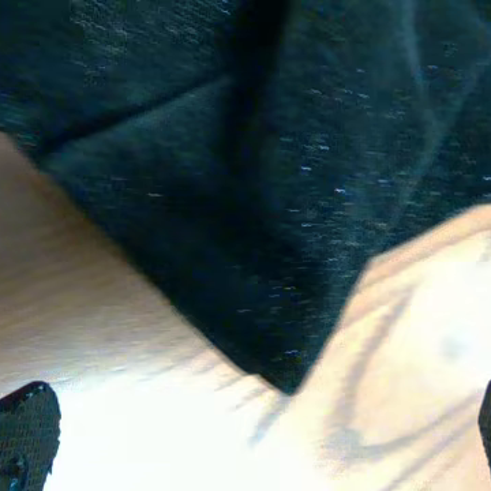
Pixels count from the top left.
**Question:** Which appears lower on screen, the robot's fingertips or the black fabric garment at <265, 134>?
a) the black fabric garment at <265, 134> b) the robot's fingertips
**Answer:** b) the robot's fingertips

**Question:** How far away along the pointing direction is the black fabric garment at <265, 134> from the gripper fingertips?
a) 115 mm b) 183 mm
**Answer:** a) 115 mm

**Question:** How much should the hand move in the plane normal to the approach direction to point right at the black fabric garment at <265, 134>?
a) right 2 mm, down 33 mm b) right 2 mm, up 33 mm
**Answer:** b) right 2 mm, up 33 mm

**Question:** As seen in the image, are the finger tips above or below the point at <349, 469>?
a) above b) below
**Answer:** a) above

